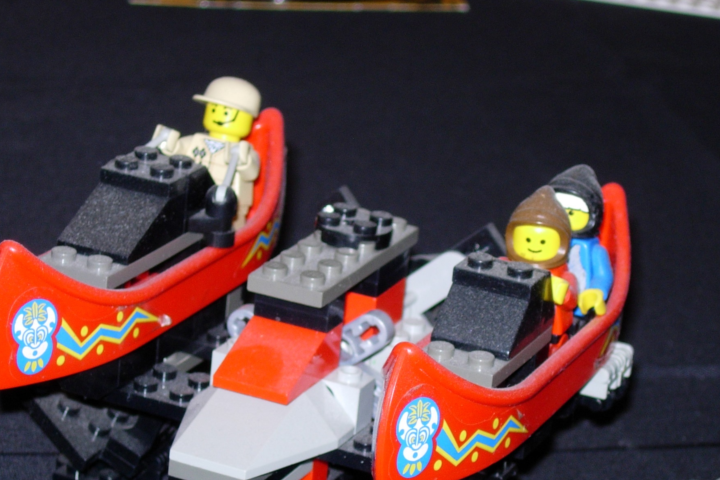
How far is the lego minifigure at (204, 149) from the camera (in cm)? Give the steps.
Opposite edges: (157, 127), (245, 221)
True size: about 2.8 cm
Size in pixels = sqrt((245 - 157)^2 + (221 - 127)^2) = 129 px
Focal length: about 2800 px
Distance from the camera = focal length * true size / size in pixels = 2800 * 2.8 / 129 = 60.8 cm
